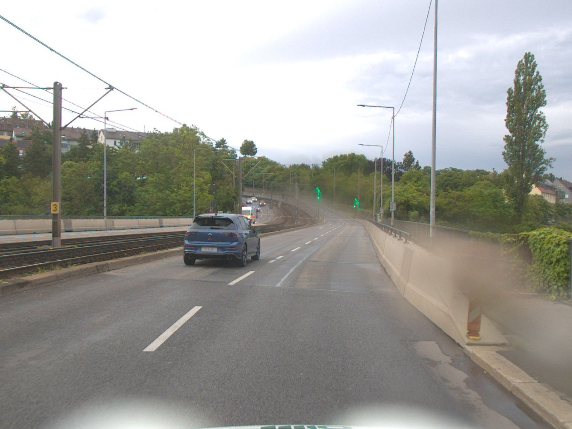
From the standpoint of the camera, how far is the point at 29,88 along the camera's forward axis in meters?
21.0

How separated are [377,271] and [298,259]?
3849 mm

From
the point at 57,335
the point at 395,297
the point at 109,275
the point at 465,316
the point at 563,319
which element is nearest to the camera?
the point at 57,335

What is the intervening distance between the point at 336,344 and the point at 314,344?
259 millimetres

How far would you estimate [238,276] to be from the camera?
1364 centimetres

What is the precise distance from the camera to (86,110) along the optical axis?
68.2ft

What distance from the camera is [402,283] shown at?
12401mm

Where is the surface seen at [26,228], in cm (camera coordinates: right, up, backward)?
(-1719, -93, -3801)

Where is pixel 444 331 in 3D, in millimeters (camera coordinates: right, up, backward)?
(2114, -1494, -7758)

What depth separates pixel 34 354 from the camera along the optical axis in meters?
5.89

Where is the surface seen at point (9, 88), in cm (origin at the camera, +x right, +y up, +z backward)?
(-1016, 442, -2106)

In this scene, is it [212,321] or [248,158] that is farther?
[248,158]

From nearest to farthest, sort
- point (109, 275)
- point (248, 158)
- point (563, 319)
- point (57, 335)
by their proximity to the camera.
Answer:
point (57, 335)
point (563, 319)
point (109, 275)
point (248, 158)

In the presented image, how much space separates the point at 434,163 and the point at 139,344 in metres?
18.3

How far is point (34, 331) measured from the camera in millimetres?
6983

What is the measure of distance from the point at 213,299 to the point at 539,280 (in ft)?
20.8

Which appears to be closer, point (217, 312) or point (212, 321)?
point (212, 321)

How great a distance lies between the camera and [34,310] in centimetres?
837

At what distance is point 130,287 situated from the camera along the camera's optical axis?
36.4 feet

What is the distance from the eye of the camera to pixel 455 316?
297 inches

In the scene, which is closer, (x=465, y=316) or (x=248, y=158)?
(x=465, y=316)

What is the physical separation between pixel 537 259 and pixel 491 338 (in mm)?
5626

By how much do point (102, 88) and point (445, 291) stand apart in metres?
16.1
